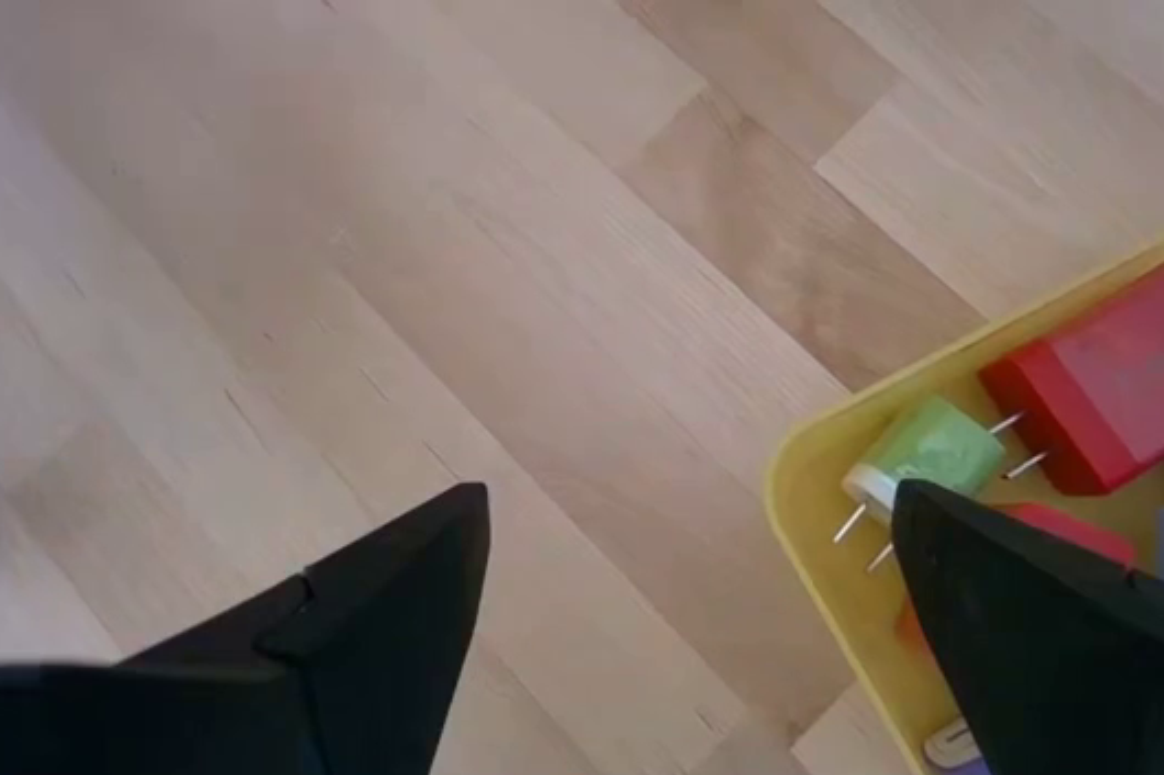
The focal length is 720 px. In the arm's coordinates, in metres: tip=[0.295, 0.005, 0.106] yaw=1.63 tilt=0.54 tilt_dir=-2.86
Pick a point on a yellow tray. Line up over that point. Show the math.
Yellow tray: pixel (813, 517)
Spot straight below the gripper: (719, 517)
Gap right in the image ≈ 0.029 m
Gap up in the image ≈ 0.000 m
Image right, in the arm's axes = (cos(yaw), sin(yaw)) = (cos(1.63), sin(1.63)) = (-0.059, 0.998)
Image up, in the arm's axes = (-sin(yaw), cos(yaw)) = (-0.998, -0.059)
Move = gap right · image right + gap up · image up = 0.029 · (-0.059, 0.998) + 0.000 · (-0.998, -0.059) = (-0.002, 0.029) m
Target = tip + move = (0.295, 0.005) + (-0.002, 0.029) = (0.293, 0.034) m
Length of the move = √((-0.002)² + 0.029²) = 0.029 m
Lined up already (within 0.02 m)? 0.029 ≥ 0.02, so no
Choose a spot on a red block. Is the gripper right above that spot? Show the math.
Red block: pixel (1132, 374)
Spot straight below the gripper: (719, 517)
Gap right in the image ≈ 0.112 m
Gap up in the image ≈ 0.038 m
Image right, in the arm's axes = (cos(yaw), sin(yaw)) = (cos(1.63), sin(1.63)) = (-0.059, 0.998)
Image up, in the arm's axes = (-sin(yaw), cos(yaw)) = (-0.998, -0.059)
Move = gap right · image right + gap up · image up = 0.112 · (-0.059, 0.998) + 0.038 · (-0.998, -0.059) = (-0.045, 0.110) m
Target = tip + move = (0.295, 0.005) + (-0.045, 0.110) = (0.250, 0.115) m
Length of the move = √((-0.045)² + 0.110²) = 0.119 m
Lined up (within 0.02 m)? 0.119 ≥ 0.02, so no
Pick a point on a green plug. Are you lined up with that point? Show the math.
Green plug: pixel (923, 459)
Spot straight below the gripper: (719, 517)
Gap right in the image ≈ 0.056 m
Gap up in the image ≈ 0.016 m
Image right, in the arm's axes = (cos(yaw), sin(yaw)) = (cos(1.63), sin(1.63)) = (-0.059, 0.998)
Image up, in the arm's axes = (-sin(yaw), cos(yaw)) = (-0.998, -0.059)
Move = gap right · image right + gap up · image up = 0.056 · (-0.059, 0.998) + 0.016 · (-0.998, -0.059) = (-0.019, 0.055) m
Target = tip + move = (0.295, 0.005) + (-0.019, 0.055) = (0.276, 0.060) m
Length of the move = √((-0.019)² + 0.055²) = 0.058 m
Lined up (within 0.02 m)? 0.058 ≥ 0.02, so no
